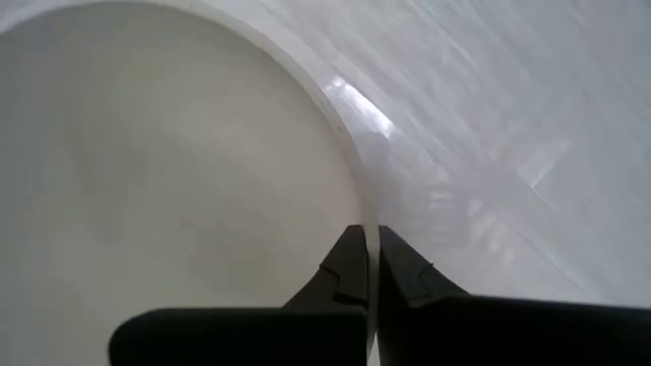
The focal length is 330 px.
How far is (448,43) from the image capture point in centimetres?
17.9

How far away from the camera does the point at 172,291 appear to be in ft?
0.48

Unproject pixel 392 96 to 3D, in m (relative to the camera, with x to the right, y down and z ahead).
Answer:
(0.037, -0.049, 0.183)

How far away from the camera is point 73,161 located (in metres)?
0.14

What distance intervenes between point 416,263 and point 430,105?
0.419 ft

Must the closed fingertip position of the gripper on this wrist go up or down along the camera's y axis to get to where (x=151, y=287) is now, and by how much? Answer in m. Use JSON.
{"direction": "down", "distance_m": 0.029}

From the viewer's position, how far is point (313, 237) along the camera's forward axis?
13.4cm

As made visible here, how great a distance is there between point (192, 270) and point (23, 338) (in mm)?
75

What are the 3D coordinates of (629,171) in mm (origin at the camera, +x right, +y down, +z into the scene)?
(162, -7, 173)

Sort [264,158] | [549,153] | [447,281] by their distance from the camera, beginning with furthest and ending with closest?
[549,153], [264,158], [447,281]

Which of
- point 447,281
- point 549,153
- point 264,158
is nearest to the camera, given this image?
point 447,281

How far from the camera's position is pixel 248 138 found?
0.14m

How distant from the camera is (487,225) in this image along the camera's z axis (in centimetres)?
18.1

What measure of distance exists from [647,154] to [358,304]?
0.20 meters

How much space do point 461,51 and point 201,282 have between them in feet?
0.58

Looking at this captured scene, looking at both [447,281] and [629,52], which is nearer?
[447,281]

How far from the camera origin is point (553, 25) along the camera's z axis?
174 millimetres

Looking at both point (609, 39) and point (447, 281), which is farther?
point (609, 39)

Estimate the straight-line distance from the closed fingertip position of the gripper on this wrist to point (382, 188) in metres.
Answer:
0.08

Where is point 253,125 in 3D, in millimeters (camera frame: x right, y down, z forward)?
(-30, -24, 136)

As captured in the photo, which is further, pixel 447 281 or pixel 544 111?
pixel 544 111

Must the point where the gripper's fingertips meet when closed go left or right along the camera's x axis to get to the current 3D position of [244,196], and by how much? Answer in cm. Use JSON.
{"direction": "left", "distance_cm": 4.6}

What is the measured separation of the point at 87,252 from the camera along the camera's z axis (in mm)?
151

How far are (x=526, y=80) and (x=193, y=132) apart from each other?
17.3 cm

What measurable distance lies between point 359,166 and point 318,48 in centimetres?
7.1

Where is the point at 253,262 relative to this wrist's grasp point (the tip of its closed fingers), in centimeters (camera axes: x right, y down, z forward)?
(-4.2, 1.6, 3.3)

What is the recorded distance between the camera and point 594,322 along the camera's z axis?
3.4cm
